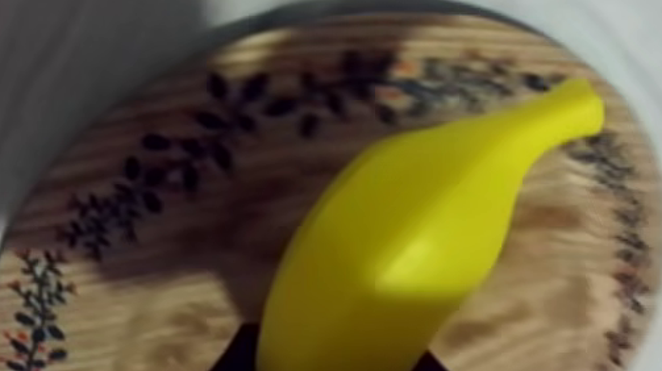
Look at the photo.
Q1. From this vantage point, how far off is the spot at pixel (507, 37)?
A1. about 138 mm

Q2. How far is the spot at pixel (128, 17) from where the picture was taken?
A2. about 115 mm

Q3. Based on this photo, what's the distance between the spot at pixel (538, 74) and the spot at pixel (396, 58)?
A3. about 47 mm

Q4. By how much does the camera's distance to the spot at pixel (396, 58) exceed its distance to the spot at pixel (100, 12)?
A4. about 23 mm

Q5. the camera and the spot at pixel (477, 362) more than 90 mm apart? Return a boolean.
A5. true

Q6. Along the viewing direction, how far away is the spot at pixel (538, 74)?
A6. about 145 mm

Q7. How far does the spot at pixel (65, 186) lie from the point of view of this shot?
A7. about 128 mm

